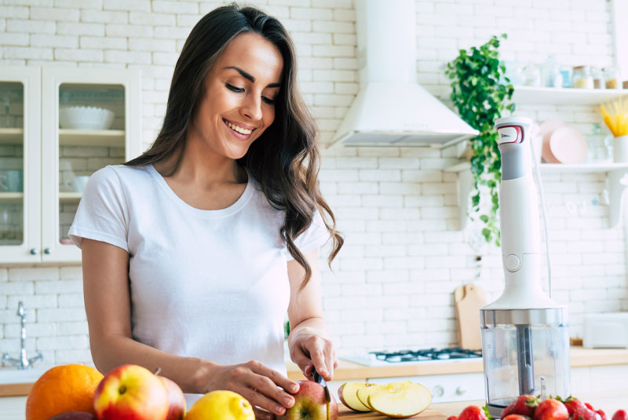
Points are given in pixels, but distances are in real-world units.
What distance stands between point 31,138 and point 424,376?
85.9 inches

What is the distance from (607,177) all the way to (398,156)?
132cm

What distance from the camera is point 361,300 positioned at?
12.2 ft

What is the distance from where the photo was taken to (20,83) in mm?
3230

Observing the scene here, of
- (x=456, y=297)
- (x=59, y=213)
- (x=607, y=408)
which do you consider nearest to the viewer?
(x=607, y=408)

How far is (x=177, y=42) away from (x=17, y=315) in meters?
1.66

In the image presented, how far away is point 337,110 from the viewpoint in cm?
378

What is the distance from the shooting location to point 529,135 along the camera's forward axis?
1282 mm

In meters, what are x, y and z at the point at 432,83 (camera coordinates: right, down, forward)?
(0.69, -0.73, 3.87)

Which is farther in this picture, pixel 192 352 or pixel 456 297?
pixel 456 297

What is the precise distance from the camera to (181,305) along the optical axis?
1421 mm

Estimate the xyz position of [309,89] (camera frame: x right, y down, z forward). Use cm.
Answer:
(-2, -68, 376)

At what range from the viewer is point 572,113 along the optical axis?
161 inches

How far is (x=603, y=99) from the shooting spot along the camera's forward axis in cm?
403

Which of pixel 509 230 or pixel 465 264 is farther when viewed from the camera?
pixel 465 264

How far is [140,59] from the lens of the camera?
11.8 feet

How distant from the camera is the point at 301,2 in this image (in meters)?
3.78

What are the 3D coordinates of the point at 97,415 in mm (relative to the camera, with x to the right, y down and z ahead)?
(-260, 247, 801)

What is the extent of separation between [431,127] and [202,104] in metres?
2.00

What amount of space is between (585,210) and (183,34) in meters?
2.57

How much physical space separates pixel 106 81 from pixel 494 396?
103 inches

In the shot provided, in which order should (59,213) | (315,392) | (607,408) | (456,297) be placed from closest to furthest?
(315,392) < (607,408) < (59,213) < (456,297)

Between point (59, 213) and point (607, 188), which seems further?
point (607, 188)
